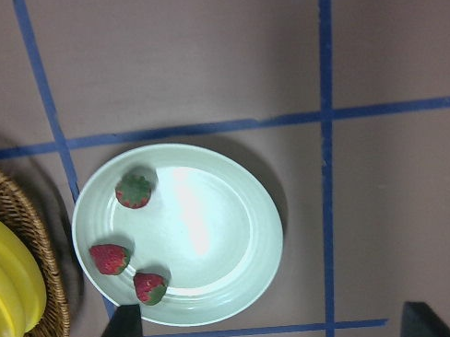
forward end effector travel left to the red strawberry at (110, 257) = 24.0 cm
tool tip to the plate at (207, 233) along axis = 25.7 cm
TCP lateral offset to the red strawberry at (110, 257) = left: 14.0 cm
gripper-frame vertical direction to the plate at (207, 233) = down
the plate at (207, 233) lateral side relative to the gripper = left
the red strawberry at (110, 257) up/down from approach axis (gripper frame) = down: 5.8 cm
